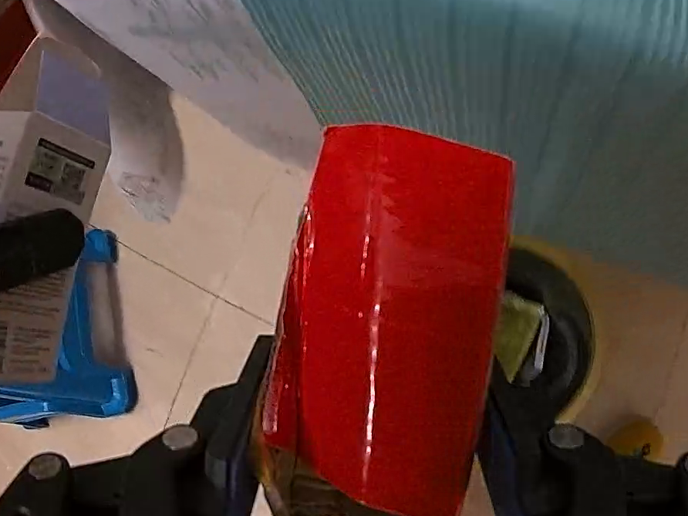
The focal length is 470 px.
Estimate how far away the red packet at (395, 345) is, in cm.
9.6
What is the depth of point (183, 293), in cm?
85.3
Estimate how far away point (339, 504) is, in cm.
9.0
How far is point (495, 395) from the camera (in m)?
0.09
